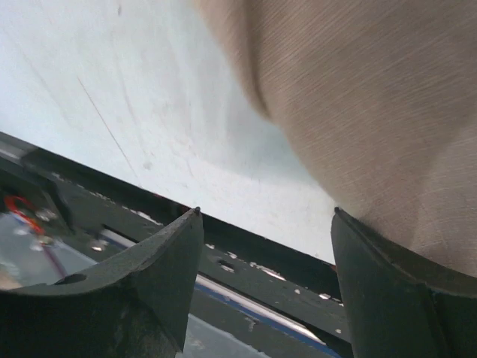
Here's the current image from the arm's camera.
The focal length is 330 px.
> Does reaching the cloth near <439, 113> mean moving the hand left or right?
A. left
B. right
B. right
